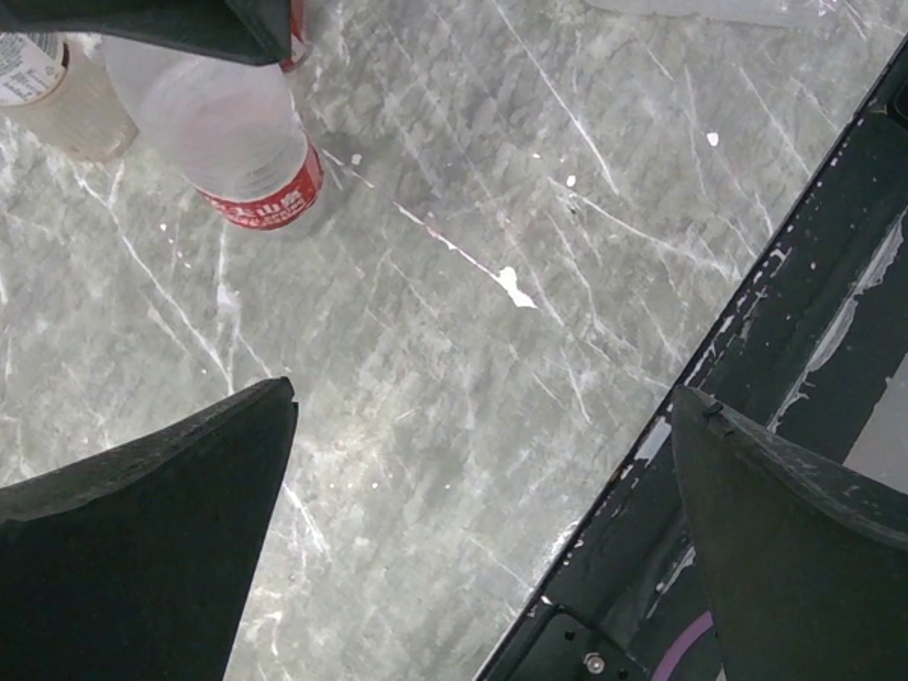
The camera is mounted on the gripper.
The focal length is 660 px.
Question: How far must I push the gripper forward so the fingertips line up with the short bottle at (208, 105) (mm)?
Answer: 144

Question: To get my fingers lined up with the short bottle at (208, 105), which way and how far do I move sideways (mm)? Positive means right.
Answer: -112

Question: Is the gripper to the left of the red label at (266, 214) in the image? Return a boolean.
Answer: false

Question: How far forward, along the gripper's axis, is the red label at (266, 214) from the tips of the jaws (mm)?
Answer: 182

